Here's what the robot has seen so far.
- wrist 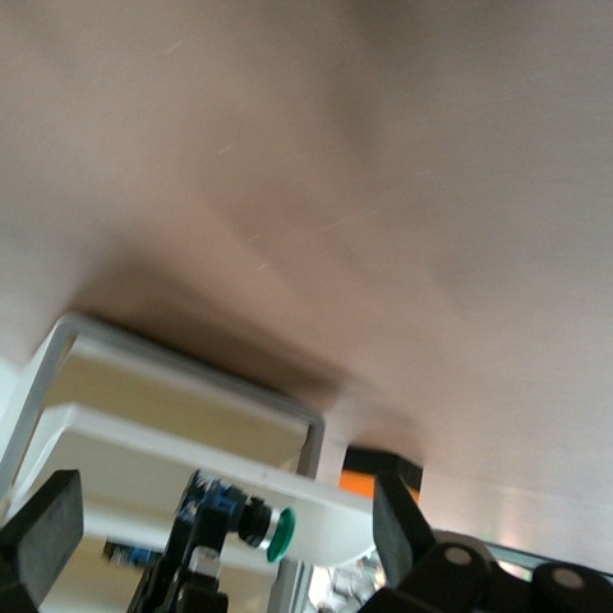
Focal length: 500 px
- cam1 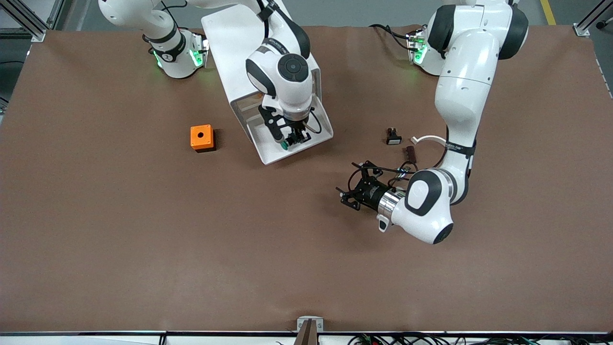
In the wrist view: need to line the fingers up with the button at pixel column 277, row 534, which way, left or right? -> right
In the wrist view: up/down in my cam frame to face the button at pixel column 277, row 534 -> down
